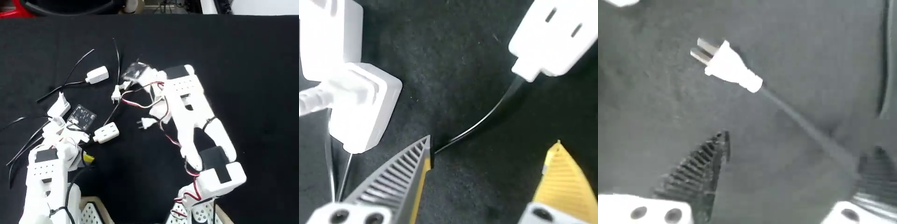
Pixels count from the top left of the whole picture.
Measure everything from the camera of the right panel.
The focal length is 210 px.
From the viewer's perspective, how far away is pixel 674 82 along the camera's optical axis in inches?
6.47

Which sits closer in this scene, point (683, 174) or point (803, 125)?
point (683, 174)

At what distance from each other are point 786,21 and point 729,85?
0.061 meters

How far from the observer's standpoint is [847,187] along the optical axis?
210 mm

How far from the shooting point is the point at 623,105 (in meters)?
0.175

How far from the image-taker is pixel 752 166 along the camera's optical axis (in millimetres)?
202

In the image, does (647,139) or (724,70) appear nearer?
(724,70)

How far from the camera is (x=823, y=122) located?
0.176 metres

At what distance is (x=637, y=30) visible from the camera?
0.480 feet

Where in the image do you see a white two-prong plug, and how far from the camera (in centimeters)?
[726,67], 15.4 centimeters

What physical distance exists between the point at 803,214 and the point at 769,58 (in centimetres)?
17.7

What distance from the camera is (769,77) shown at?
6.27 inches

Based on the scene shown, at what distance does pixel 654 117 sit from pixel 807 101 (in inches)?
5.00

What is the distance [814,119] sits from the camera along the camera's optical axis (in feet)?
0.576

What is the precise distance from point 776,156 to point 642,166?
13.0cm

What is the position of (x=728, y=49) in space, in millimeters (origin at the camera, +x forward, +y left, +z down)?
(149, 12, -41)

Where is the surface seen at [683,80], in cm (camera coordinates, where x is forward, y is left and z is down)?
(16.3, 4.7, -2.2)
